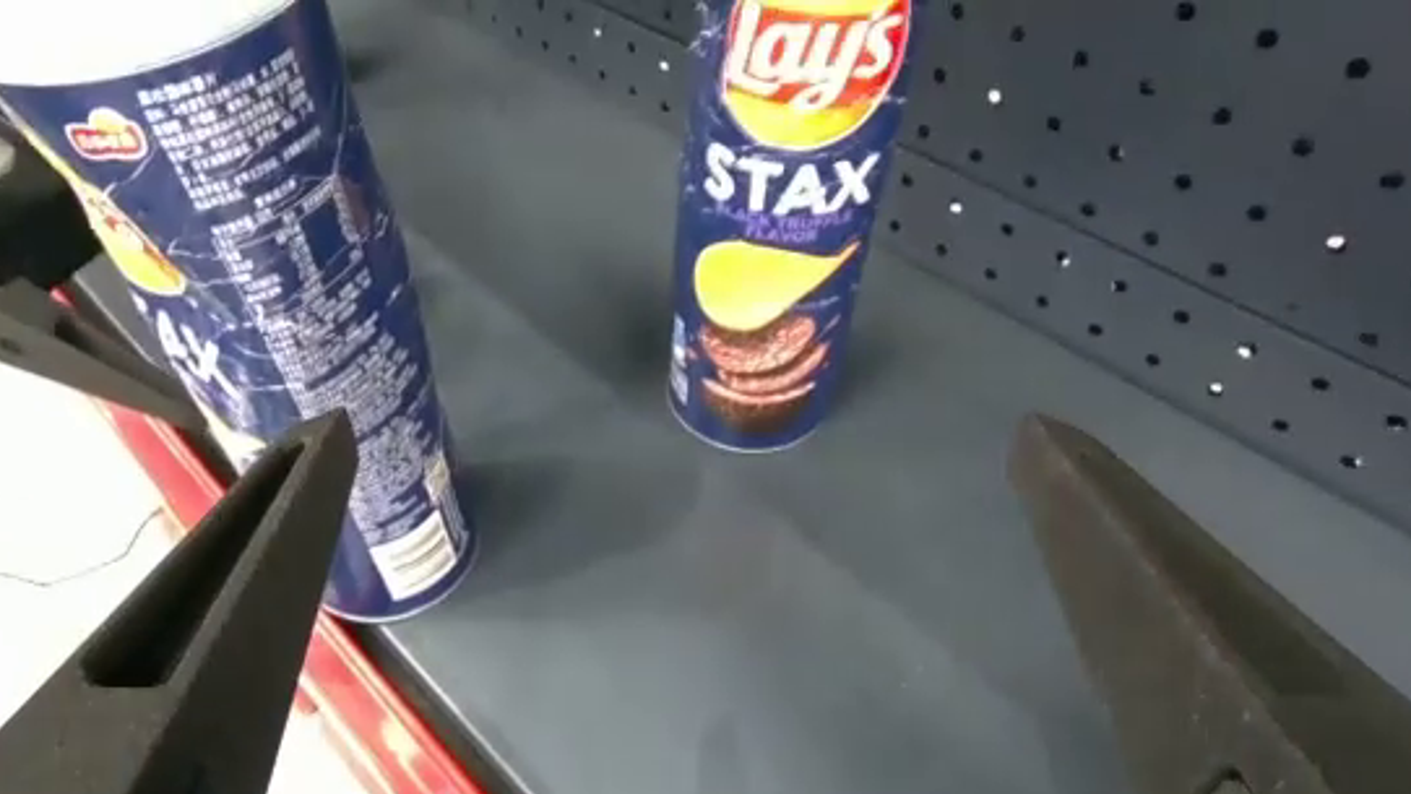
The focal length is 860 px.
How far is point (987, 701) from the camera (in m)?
0.266
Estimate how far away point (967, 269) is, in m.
0.371
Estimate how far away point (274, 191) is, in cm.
15.0
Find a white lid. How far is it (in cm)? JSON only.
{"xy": [6, 40], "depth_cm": 11.7}
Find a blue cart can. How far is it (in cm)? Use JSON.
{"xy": [800, 61], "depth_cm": 19.9}
